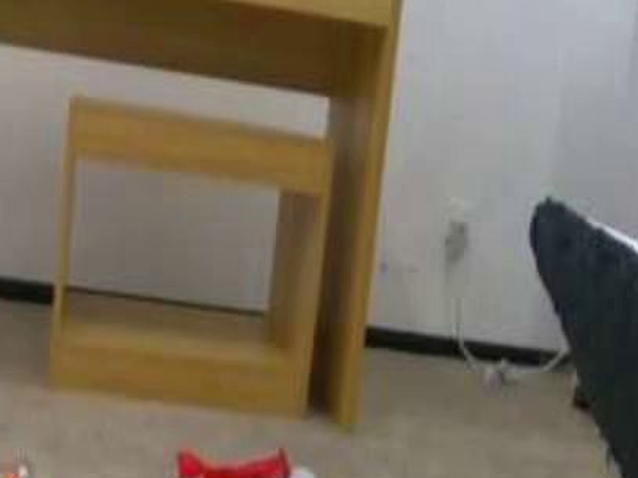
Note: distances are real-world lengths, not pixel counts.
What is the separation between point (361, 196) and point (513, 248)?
942mm

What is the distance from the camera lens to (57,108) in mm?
2043

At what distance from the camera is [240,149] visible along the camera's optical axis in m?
1.604

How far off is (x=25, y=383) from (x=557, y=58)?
1700 millimetres

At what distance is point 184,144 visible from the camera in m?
1.565

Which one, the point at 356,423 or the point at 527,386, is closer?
the point at 356,423

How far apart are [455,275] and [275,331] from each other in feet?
2.472

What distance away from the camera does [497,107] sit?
2.392 metres

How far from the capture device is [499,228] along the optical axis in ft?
7.994

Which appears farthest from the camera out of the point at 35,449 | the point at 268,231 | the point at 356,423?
the point at 268,231

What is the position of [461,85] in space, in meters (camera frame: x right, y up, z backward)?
(0.401, 0.337, -2.353)

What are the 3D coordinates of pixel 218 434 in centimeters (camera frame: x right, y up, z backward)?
(-20.5, -29.8, -152.7)

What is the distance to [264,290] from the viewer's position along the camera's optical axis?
2.241m

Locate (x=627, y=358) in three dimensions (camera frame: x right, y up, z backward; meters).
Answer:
(0.042, -0.012, -0.116)

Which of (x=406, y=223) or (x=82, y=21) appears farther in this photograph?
(x=406, y=223)

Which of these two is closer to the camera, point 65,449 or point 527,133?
point 65,449

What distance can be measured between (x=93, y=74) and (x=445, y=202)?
1.077m

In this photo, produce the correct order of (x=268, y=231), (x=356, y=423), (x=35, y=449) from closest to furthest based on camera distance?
1. (x=35, y=449)
2. (x=356, y=423)
3. (x=268, y=231)

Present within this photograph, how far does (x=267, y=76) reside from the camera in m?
1.912

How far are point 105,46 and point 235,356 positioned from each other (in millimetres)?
648

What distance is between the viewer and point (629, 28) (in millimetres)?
2478

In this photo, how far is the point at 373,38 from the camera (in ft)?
5.555

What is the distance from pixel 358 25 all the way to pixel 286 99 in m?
0.487
